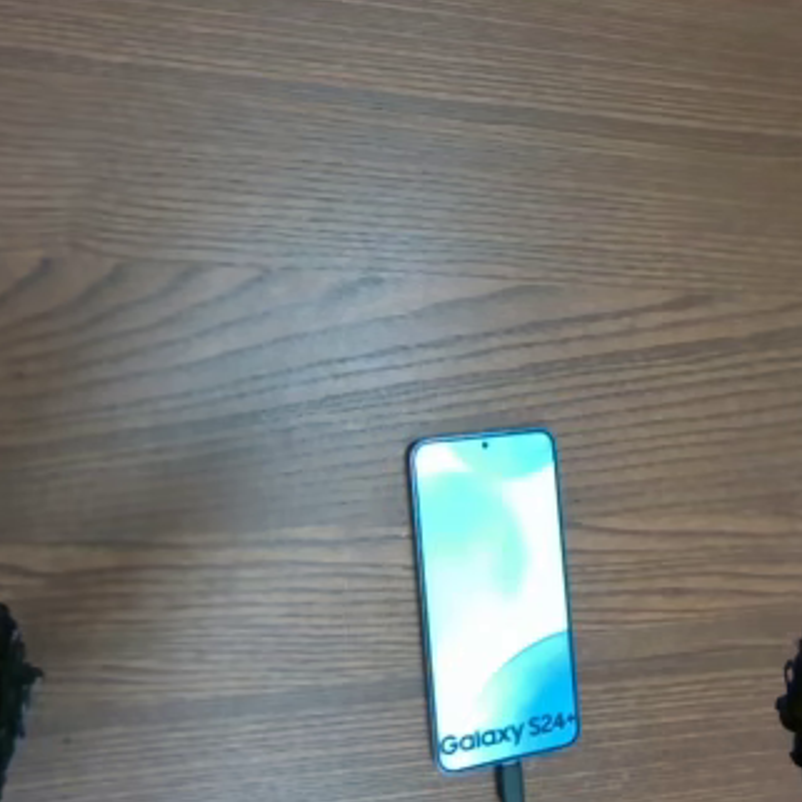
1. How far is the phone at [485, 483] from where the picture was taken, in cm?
39.6cm.
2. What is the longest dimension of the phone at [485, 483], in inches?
6.2in.
